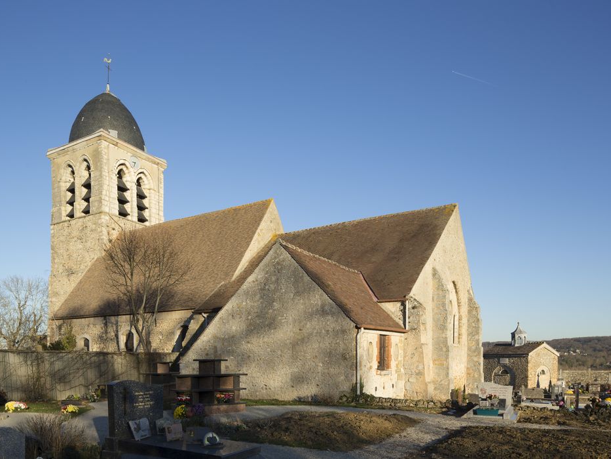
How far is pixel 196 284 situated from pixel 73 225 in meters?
13.3

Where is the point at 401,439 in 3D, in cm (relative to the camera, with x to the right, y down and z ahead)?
(212, 466, 1212)

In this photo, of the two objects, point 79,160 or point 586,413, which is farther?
point 79,160

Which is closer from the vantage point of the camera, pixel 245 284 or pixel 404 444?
pixel 404 444

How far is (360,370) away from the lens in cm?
1808

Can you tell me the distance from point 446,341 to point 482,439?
10.7 metres

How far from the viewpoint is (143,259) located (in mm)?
28033

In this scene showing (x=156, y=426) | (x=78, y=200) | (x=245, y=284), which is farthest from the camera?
(x=78, y=200)

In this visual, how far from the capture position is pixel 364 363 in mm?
18406

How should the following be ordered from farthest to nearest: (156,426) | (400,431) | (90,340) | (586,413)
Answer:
(90,340), (586,413), (400,431), (156,426)

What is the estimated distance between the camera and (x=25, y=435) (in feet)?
31.2

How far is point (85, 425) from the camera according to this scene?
1337 centimetres

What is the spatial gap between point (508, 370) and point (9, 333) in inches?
1518

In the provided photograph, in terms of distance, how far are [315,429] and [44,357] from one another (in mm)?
14345

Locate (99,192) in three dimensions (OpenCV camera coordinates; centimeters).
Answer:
(-1320, -236, 3465)

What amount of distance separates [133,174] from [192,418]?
26.0 metres

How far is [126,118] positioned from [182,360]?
21.8 meters

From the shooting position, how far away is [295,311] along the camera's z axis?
19.4 meters

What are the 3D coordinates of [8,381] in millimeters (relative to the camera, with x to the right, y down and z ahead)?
(-11321, 5801, 20565)

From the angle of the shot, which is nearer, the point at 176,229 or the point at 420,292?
the point at 420,292

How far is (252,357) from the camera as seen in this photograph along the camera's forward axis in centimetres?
2018

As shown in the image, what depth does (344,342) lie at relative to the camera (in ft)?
60.0

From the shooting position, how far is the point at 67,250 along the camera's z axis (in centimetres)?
3542
